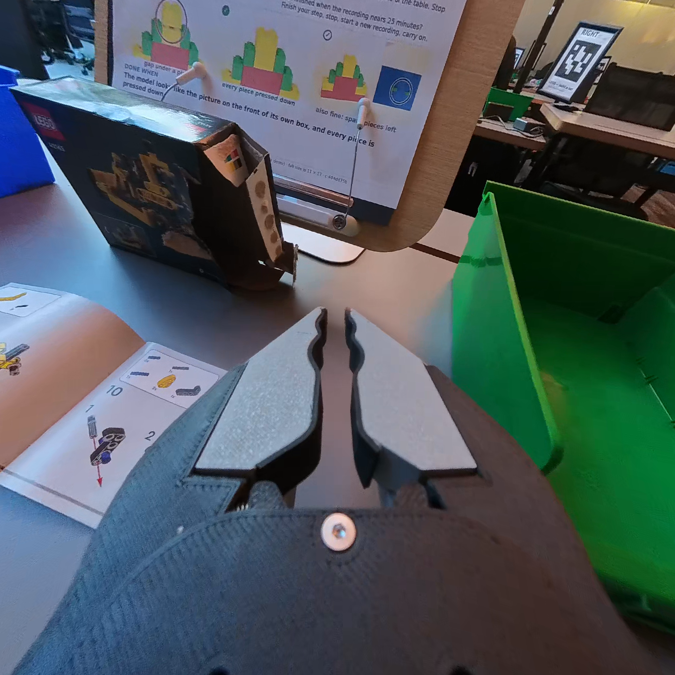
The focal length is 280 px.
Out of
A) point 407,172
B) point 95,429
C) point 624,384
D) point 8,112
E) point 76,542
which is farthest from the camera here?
point 8,112

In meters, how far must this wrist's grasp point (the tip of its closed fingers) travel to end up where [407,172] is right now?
0.156

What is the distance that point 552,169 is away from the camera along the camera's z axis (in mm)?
1495

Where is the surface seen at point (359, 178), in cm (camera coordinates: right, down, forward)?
(1.9, -13.5, 24.0)

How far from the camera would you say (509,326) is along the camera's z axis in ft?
0.463

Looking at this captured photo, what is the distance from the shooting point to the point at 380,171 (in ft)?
0.772

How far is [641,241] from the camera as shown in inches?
10.59

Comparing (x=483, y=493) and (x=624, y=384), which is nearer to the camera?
(x=483, y=493)

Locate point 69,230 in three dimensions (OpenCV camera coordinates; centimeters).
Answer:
(-27.5, -11.0, 29.0)

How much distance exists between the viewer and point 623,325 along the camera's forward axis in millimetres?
308

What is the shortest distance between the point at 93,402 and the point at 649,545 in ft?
1.130

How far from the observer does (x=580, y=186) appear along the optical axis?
1.626 meters

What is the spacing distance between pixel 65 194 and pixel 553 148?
165.5 cm

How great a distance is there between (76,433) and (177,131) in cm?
18.7

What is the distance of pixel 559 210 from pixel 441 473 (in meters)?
0.318

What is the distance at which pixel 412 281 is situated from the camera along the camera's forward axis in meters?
0.322

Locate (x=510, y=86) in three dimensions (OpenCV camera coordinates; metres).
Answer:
(1.219, -1.769, 1.997)

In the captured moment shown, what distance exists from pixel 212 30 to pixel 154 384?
11.30 inches

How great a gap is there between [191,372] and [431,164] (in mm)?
244

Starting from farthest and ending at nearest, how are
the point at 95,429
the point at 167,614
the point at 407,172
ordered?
the point at 407,172, the point at 95,429, the point at 167,614

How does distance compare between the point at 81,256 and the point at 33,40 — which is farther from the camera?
the point at 33,40

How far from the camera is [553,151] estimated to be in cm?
122.6

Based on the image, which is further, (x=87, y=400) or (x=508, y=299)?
(x=87, y=400)

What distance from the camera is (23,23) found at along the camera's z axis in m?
0.873

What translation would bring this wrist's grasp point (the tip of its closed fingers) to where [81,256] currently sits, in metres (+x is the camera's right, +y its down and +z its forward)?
(-0.241, -0.062, 0.113)

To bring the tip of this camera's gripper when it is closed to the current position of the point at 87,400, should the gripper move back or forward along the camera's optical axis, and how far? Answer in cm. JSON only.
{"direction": "forward", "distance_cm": 1.9}

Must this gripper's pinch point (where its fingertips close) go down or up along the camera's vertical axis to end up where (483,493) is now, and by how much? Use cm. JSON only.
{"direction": "down", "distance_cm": 4.7}
